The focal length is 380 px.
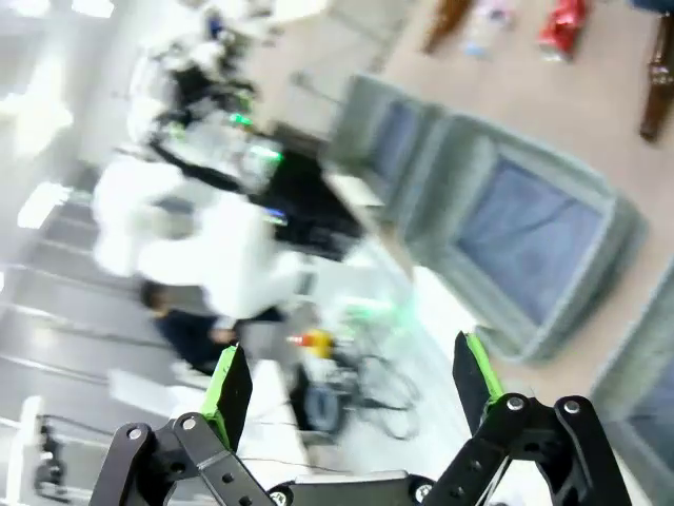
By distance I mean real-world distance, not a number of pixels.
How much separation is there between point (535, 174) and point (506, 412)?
46.5 cm

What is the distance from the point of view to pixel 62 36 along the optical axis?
2.419 meters

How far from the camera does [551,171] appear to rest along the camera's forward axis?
42.5 centimetres

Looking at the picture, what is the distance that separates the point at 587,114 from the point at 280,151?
154.5 centimetres

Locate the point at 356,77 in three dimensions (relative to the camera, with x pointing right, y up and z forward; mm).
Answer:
(40, 373, 725)

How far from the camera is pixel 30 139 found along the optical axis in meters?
2.666

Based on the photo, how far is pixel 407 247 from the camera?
560mm

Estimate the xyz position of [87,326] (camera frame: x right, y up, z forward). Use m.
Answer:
(-2.432, -0.642, 3.180)

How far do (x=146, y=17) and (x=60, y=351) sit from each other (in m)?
3.703

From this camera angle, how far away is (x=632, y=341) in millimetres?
265

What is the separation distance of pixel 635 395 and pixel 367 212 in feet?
1.697

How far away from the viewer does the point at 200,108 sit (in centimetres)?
50.0

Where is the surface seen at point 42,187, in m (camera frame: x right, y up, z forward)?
(-3.237, 0.806, 3.303)

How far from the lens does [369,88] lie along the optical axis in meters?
0.750

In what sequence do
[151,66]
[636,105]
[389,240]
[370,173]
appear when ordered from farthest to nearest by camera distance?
[370,173] → [389,240] → [151,66] → [636,105]

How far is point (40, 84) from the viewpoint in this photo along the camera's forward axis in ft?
8.052

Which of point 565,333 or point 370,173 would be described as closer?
point 565,333

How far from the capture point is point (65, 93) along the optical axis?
9.911 feet

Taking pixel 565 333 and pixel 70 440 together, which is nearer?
pixel 565 333

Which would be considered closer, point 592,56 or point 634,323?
point 634,323

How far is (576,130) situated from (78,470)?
3365 mm

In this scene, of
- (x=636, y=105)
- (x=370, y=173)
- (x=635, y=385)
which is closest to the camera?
(x=635, y=385)

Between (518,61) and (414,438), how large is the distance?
745 mm
